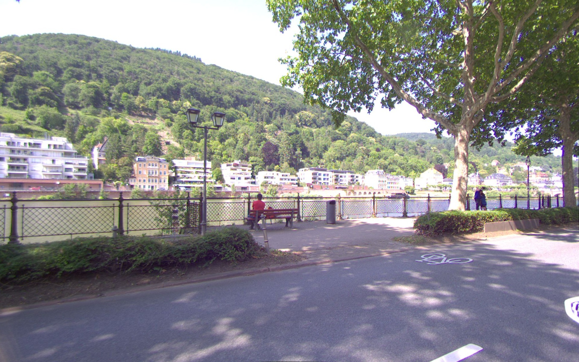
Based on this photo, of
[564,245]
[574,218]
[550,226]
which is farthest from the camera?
[574,218]

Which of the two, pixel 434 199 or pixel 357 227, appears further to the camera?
pixel 434 199

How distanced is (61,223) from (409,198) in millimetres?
15956

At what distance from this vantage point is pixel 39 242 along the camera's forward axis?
24.9ft

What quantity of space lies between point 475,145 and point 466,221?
22.5 meters

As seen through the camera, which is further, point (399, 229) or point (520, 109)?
point (520, 109)

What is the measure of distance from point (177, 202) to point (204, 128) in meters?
2.42

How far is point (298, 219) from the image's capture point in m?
13.6

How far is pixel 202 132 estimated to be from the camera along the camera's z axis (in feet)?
30.2

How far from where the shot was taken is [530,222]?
12.9 meters

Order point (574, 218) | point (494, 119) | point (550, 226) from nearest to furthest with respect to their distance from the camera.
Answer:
point (550, 226) < point (574, 218) < point (494, 119)

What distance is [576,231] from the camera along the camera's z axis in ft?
36.7

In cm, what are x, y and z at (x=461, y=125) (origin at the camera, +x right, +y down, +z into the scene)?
(780, -255, 1363)

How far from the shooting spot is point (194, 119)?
357 inches

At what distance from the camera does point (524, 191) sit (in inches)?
1010

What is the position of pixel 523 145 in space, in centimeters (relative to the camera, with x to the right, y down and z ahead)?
(2653, -414, 3390)

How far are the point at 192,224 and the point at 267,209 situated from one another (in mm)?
2648

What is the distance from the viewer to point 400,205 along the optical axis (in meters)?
17.2

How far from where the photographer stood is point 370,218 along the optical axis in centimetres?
1438

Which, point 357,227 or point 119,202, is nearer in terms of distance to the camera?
point 119,202

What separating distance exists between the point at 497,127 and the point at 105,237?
3480 centimetres

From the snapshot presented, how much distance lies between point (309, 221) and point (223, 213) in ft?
11.8

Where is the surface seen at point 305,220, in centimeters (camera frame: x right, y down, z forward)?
(62, 159, 1306)
